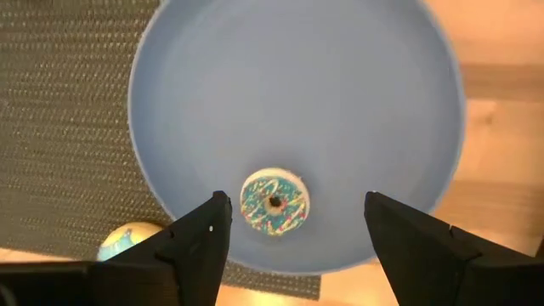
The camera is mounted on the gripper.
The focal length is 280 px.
Distance from the fingertips to the small teal-iced donut at (274, 202): 9 centimeters.
Measured from the fingertips, the blue plate at (341, 93) is 8 centimeters away.
